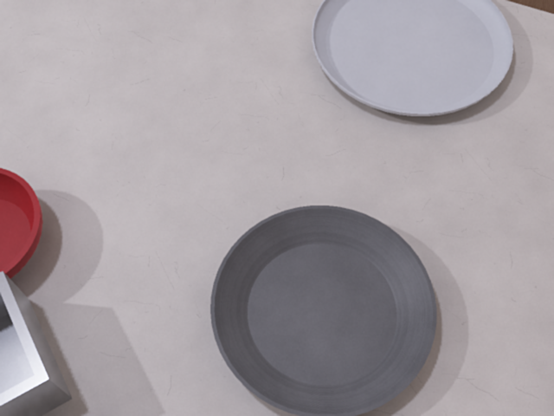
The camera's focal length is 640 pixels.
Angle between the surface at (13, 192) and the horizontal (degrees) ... 57°
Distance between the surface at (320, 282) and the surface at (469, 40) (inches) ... 10.1 in
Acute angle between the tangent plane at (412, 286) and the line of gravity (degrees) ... 56°
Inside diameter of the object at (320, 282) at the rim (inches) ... 5.4 in
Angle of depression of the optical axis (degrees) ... 60°
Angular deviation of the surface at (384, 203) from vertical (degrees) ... 90°
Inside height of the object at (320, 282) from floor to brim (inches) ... 0.5 in
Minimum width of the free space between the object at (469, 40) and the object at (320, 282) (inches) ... 3.7 in
